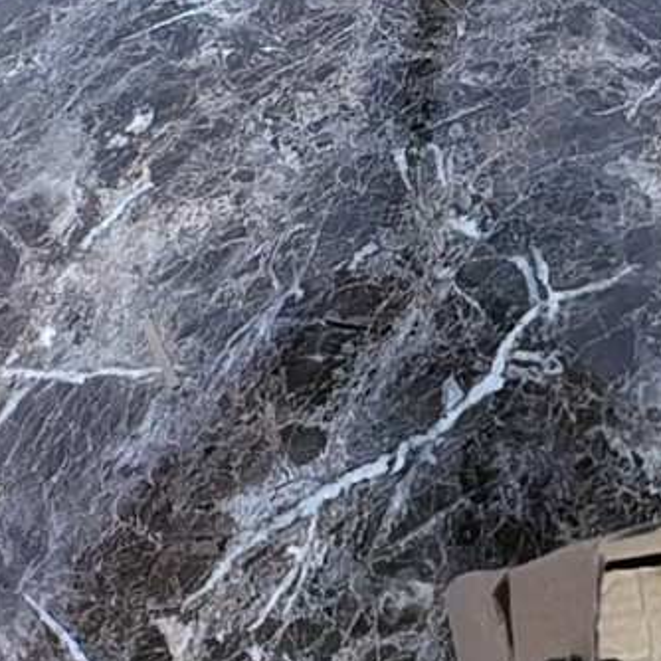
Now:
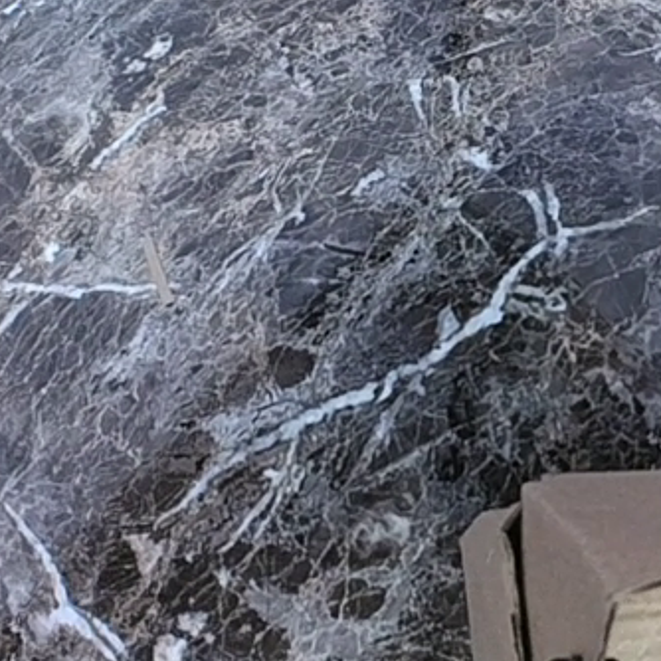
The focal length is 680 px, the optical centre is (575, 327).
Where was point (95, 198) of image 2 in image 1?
[89, 280]
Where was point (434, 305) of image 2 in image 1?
[437, 376]
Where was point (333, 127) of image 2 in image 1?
[323, 201]
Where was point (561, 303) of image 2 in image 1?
[557, 366]
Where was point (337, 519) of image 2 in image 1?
[363, 589]
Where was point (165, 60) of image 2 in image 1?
[147, 134]
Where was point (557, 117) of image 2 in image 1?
[539, 182]
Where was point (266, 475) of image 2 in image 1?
[289, 552]
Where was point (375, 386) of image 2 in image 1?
[388, 459]
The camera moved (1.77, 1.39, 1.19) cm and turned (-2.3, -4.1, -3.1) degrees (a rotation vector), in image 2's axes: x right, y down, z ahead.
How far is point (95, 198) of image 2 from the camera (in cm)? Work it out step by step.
In image 1: (89, 280)
Lens distortion: too large to triangulate
Depth by eye: about 22.6 cm
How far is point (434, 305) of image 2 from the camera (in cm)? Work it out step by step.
In image 1: (437, 376)
Lens distortion: small
Corrected for the turn = (437, 376) rotated by (2.3, 4.1, 3.1) degrees = (486, 342)
Parallax in x = 486 - 434 = 52 px
Pixels from centre = 486 - 575 = -89 px
Depth = (focal length * move right - pixels from centre * move ahead) / parallax = (680 * 1.77 - (-89) * 1.19) / 52 = (1203.6 - (-105.91)) / 52 = 1309.51 / 52 = 25.2 cm
